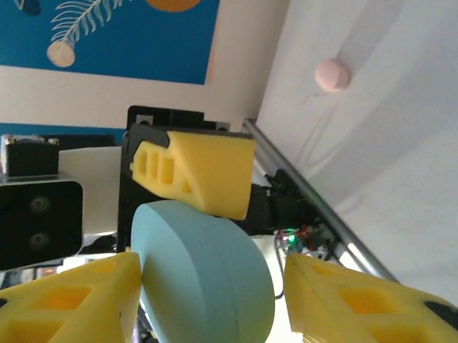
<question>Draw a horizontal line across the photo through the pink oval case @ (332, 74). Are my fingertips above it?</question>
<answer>No.</answer>
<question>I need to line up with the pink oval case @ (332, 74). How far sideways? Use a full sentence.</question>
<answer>Centering the tool tip on the pink oval case calls for a sideways translation of 7.1 in to the right.</answer>
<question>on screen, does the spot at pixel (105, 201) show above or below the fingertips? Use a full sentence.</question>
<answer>The spot at pixel (105, 201) appears above the fingertips in the frame.</answer>
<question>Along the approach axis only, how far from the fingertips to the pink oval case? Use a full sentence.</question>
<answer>Projected onto the approach axis, the distance from the fingertips to the pink oval case comes to 15.6 in.</answer>
